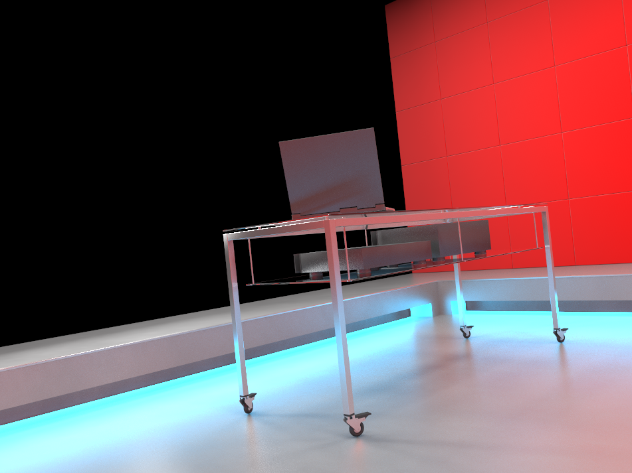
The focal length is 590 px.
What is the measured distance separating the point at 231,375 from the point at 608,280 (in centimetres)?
225

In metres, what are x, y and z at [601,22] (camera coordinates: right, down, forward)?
(2.01, -1.51, 4.16)

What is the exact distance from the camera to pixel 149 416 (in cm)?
229

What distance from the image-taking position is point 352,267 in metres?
2.16

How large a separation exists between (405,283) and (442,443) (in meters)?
2.70

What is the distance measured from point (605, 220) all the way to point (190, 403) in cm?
324

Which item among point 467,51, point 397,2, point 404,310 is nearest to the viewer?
point 404,310

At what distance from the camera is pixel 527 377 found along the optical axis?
2.29 metres

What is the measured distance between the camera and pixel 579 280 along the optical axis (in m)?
3.58

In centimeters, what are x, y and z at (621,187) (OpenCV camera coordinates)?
(214, -34, 413)

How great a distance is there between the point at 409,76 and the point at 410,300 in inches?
89.9

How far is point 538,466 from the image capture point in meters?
1.45

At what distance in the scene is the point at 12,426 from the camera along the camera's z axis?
93.1 inches

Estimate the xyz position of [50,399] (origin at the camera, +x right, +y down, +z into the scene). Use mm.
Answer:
(-1146, 704, 2546)

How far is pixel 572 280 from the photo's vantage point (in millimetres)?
3611

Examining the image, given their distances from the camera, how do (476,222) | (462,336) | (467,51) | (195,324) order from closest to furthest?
1. (476,222)
2. (195,324)
3. (462,336)
4. (467,51)

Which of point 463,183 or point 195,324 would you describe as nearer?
point 195,324

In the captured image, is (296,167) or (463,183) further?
(463,183)

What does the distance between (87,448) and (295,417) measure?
705 millimetres

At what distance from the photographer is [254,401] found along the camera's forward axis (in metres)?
2.37

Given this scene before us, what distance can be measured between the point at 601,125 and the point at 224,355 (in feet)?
10.1

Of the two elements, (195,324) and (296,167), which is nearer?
(296,167)

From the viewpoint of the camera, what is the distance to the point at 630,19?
4023mm
